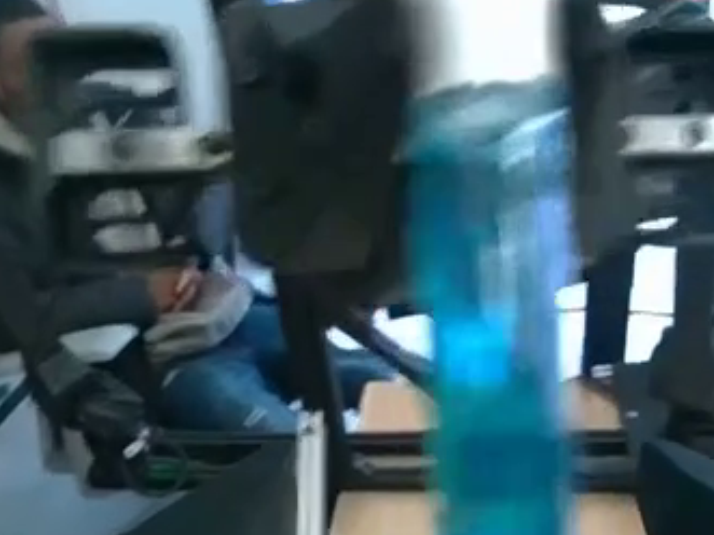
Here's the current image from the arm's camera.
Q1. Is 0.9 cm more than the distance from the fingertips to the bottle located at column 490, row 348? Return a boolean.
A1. false

